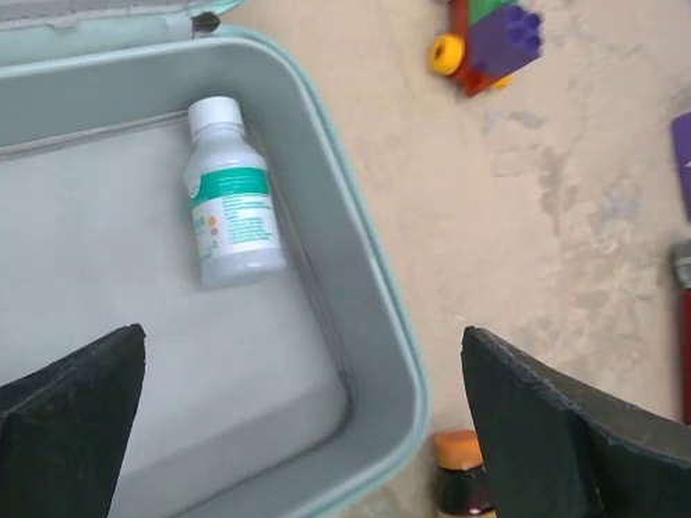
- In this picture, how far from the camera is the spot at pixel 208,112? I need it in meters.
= 0.290
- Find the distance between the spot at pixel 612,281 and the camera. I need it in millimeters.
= 461
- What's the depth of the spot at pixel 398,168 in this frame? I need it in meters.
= 0.386
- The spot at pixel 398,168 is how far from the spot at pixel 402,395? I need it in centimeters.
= 17.5
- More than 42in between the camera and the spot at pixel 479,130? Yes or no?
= No
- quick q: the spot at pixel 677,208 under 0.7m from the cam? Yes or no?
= Yes
